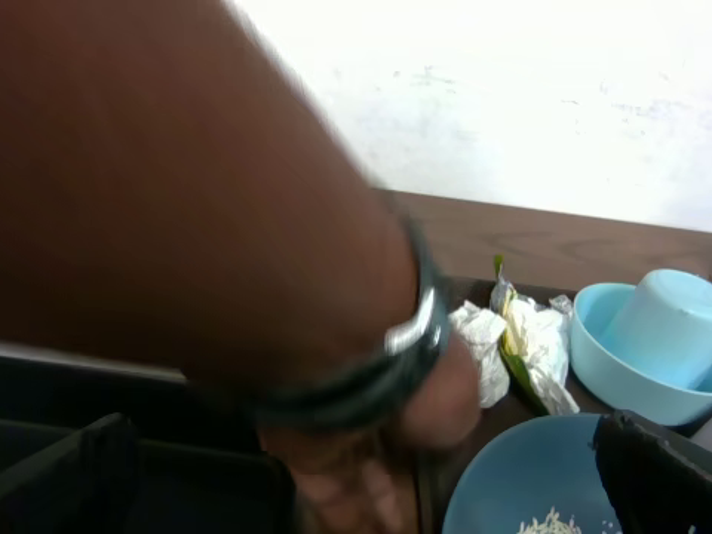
<question>What depth would a depth sensor at the camera report for pixel (527, 358) in centimeters?</question>
<answer>32.0</answer>
<question>From where this photo was taken, how far away is pixel (519, 408) in centimeters?</question>
<answer>32.0</answer>
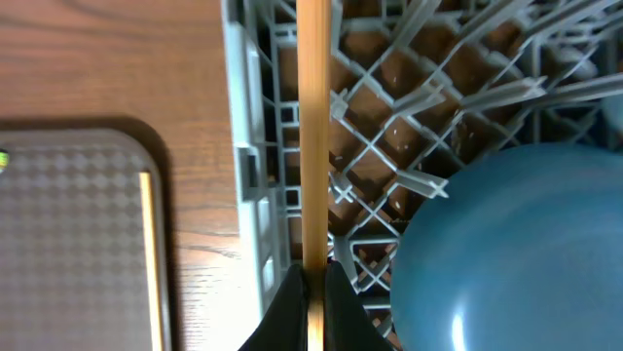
<question>What depth would a depth sensor at the camera report for pixel (433, 322) in centimeters?</question>
<answer>17.6</answer>
<question>From where this photo was taken, how far away is pixel (320, 292) in centimeters?</question>
<answer>7.6</answer>
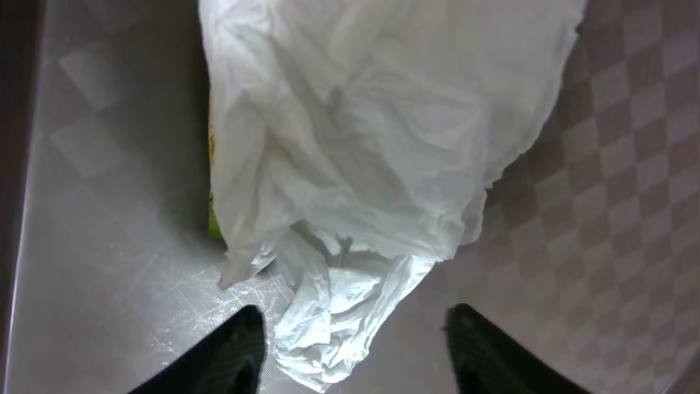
<question>What depth would a depth sensor at the camera report for pixel (625, 74) in centimeters?</question>
<answer>10.9</answer>
<question>From where this photo was taken, how far away is pixel (662, 87) in centimeters?</question>
<answer>11.3</answer>
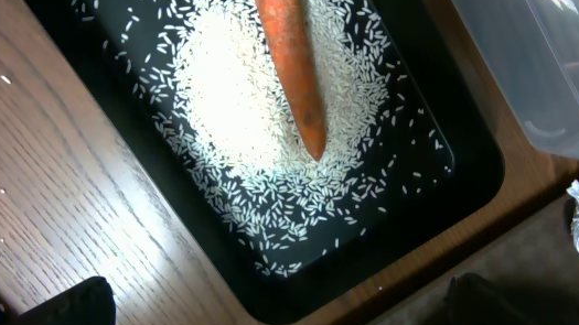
<question>What depth would a depth sensor at the camera report for pixel (361, 144) in centimeters?</question>
<answer>25.2</answer>
<question>From where this photo was taken, how far away is pixel (575, 30) in centimeters?</question>
<answer>17.4</answer>
